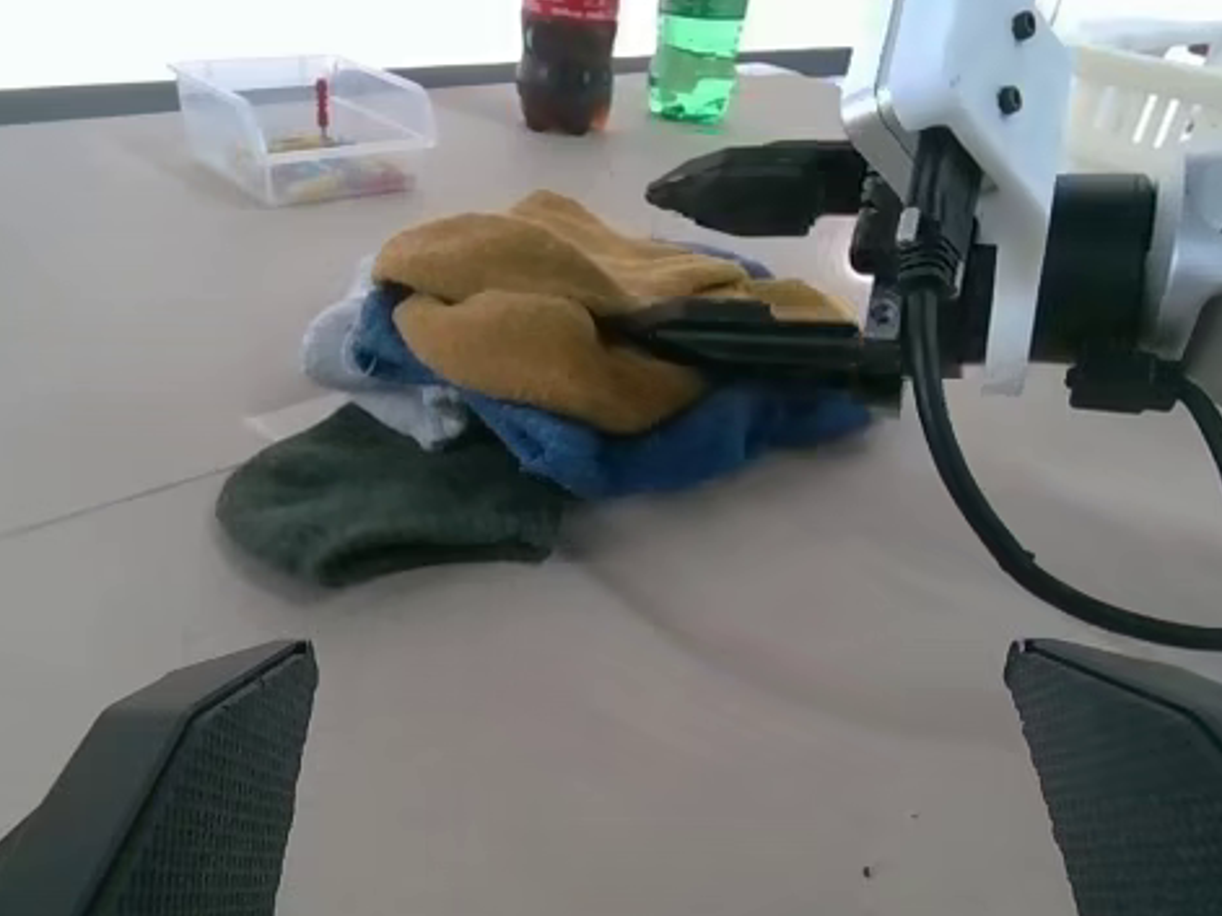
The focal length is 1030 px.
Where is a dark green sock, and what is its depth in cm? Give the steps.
Location: (346, 502)
Edges: (216, 511), (522, 473)
Size in the image = √((522 − 216)² + (511 − 473)²) = 308 px
Actual size ≈ 9.1 cm
Depth = focal length × actual size / size in the image = 1030 × 9.1 / 308 = 30.4 cm
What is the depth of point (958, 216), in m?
0.23
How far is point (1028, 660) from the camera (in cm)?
10.1
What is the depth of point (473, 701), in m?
0.25
